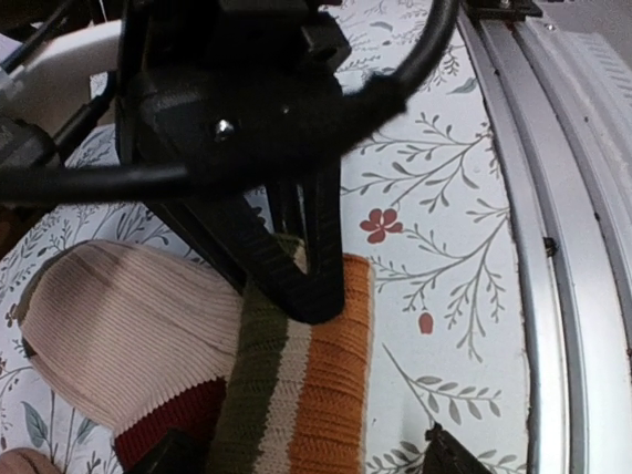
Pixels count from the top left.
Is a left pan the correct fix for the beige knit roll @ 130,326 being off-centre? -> yes
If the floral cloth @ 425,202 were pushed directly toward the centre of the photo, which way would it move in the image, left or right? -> left
